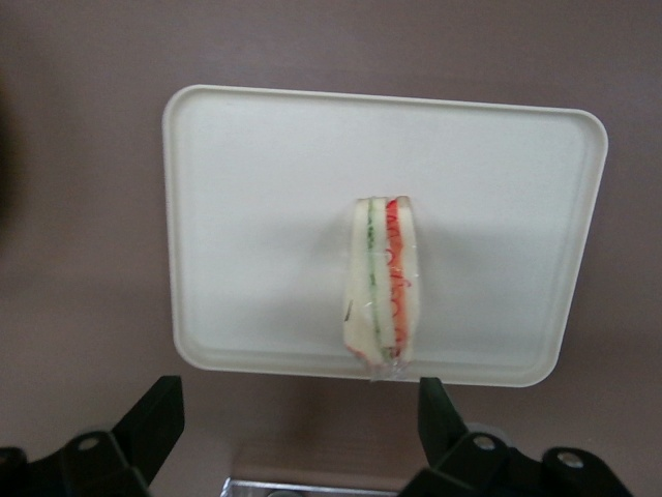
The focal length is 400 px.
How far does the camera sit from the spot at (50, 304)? Approx. 39.5 centimeters.
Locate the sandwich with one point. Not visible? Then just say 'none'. (382, 294)
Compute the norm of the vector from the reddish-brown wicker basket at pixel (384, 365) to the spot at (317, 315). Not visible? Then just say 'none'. none
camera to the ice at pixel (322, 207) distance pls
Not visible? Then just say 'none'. none
